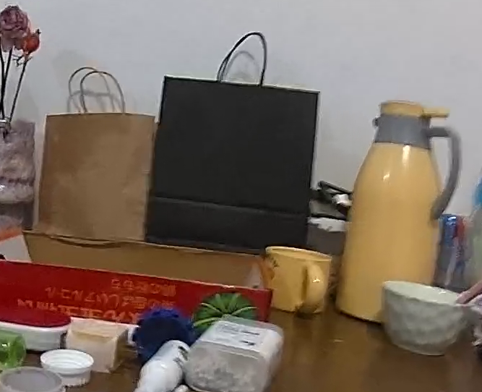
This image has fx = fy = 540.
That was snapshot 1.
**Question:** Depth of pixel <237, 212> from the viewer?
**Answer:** 84.3 cm

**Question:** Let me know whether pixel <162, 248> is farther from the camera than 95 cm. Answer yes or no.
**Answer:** no

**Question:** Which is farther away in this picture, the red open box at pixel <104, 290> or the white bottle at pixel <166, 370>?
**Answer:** the red open box

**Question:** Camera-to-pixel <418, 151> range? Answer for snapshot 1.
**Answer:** 73.0 cm

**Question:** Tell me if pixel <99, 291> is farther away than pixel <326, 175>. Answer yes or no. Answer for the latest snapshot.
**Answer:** no

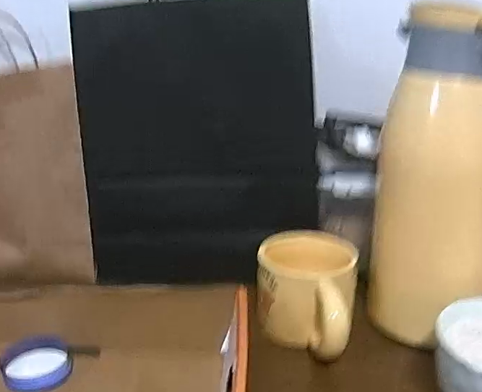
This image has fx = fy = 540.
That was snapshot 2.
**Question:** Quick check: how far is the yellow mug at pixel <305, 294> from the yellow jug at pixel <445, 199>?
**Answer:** 15.1 cm

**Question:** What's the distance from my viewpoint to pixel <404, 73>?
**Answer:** 47.3 cm

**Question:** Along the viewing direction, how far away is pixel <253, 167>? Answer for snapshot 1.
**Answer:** 84.3 cm

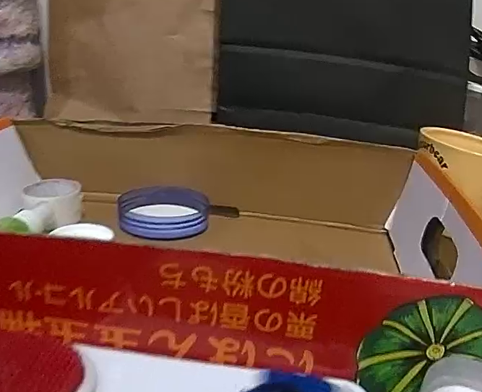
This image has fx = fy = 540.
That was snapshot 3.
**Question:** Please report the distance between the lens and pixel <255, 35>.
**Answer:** 52.1 cm

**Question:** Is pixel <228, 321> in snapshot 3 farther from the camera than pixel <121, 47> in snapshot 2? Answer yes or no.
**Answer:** no

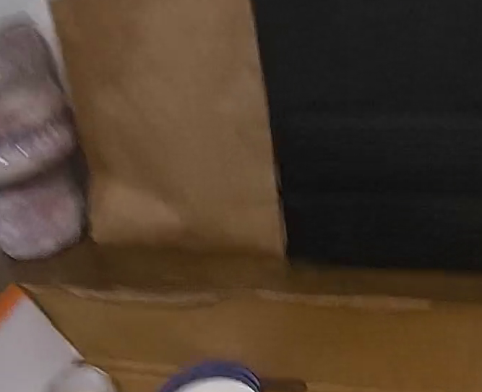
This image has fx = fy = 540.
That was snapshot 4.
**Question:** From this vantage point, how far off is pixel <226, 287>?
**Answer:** 43.7 cm

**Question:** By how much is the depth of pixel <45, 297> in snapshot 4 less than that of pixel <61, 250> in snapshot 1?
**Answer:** 35.6 cm

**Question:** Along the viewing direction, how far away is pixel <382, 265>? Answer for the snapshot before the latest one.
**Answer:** 36.0 cm

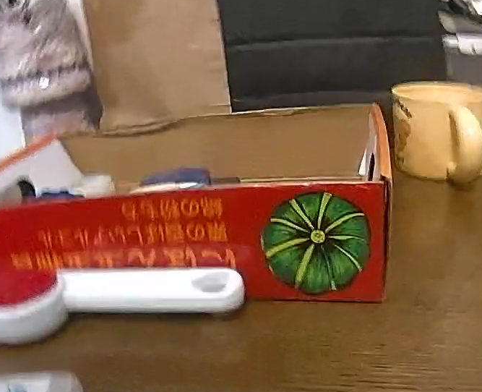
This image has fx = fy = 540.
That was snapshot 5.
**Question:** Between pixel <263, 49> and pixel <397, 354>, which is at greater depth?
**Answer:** pixel <263, 49>

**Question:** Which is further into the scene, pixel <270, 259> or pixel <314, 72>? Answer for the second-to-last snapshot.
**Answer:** pixel <270, 259>

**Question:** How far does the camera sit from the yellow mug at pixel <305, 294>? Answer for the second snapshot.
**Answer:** 46.9 cm

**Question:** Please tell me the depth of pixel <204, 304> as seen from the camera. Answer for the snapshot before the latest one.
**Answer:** 31.3 cm

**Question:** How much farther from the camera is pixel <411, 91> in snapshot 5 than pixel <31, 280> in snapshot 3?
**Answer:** 33.0 cm

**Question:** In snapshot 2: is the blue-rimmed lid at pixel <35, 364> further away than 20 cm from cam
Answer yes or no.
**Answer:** yes

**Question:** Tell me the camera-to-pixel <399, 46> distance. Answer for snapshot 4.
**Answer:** 35.9 cm

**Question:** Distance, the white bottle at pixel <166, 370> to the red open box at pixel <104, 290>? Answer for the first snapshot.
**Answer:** 13.0 cm

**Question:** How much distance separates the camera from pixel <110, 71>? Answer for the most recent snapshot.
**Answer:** 72.9 cm

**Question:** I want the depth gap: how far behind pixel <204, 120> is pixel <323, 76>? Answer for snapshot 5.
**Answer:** 9.6 cm

